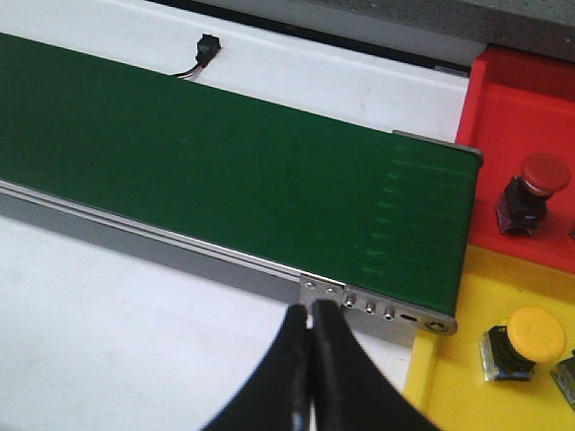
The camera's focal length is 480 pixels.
### After the wrist spins the camera 180 degrees about its viewing axis, where does the yellow tray at (497,417) appear, right or left?
left

### If you swept your eyes down from the top edge of the picture, which of the red button at (545,173) or the yellow button at (537,337) would you come to first?
the red button

### If y coordinates were measured upward from the bottom edge of the photo, which of the yellow button at (537,337) or the red button at (545,173) would have the smaller y?
the yellow button

### If I flick the yellow tray at (497,417) sideways toward whichever left-or-right border of the image is closest, does it go right or left?
right

### In a selfie-style mirrored version of this photo, is the yellow button at (537,337) on the right side?
no

